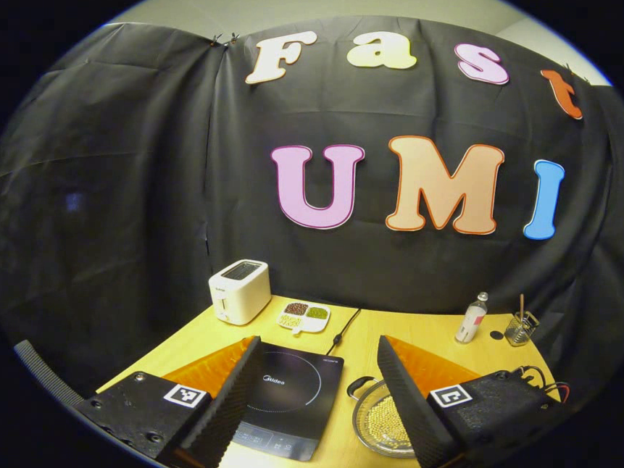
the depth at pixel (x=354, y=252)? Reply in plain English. Estimated at 70.4 cm.
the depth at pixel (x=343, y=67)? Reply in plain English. Estimated at 54.2 cm.
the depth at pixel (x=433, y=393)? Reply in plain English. Estimated at 6.3 cm.
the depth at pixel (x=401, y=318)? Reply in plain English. Estimated at 66.8 cm.
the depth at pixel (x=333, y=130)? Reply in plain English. Estimated at 61.0 cm.
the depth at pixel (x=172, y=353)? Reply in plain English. Estimated at 45.1 cm.
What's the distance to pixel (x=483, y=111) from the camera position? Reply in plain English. Roughly 41.9 cm.
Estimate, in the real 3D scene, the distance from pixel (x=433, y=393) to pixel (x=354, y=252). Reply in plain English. Straight line: 64.6 cm.
